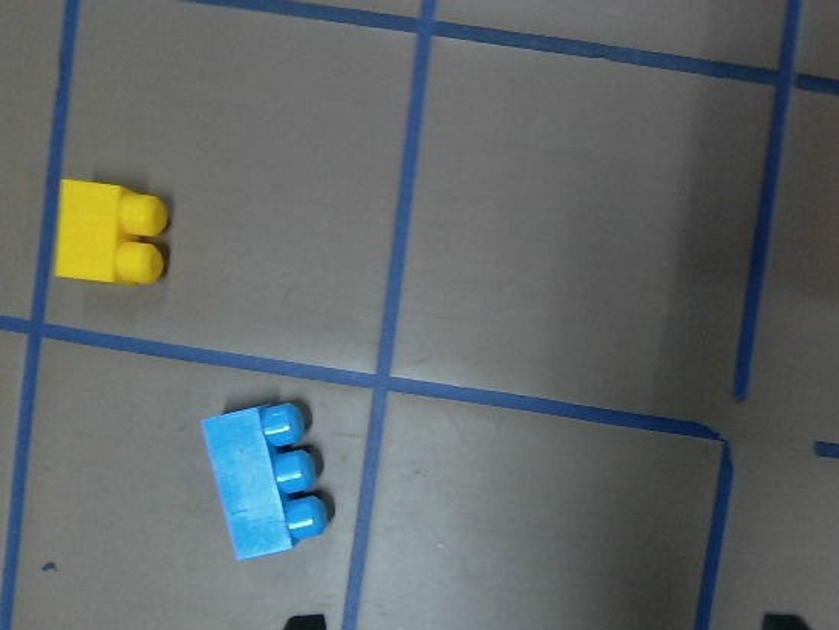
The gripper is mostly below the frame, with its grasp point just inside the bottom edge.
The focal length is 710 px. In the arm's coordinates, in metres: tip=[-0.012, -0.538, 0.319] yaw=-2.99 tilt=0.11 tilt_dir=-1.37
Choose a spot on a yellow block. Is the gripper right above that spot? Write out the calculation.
Yellow block: pixel (103, 218)
Spot straight below the gripper: (519, 454)
Gap right in the picture ~ -0.265 m
Gap up in the picture ~ 0.160 m
Picture right, in the arm's axes = (cos(yaw), sin(yaw)) = (cos(-2.99), sin(-2.99)) = (-0.989, -0.151)
Picture up, in the arm's axes = (-sin(yaw), cos(yaw)) = (0.151, -0.989)
Move = gap right * picture right + gap up * picture up = -0.265 * (-0.989, -0.151) + 0.160 * (0.151, -0.989) = (0.286, -0.118) m
Goal = tip + move = (-0.012, -0.538) + (0.286, -0.118) = (0.274, -0.656) m
Length of the move = sqrt(0.286**2 + (-0.118)**2) = 0.309 m
Lined up (within 0.02 m)? 0.309 >= 0.02, so no
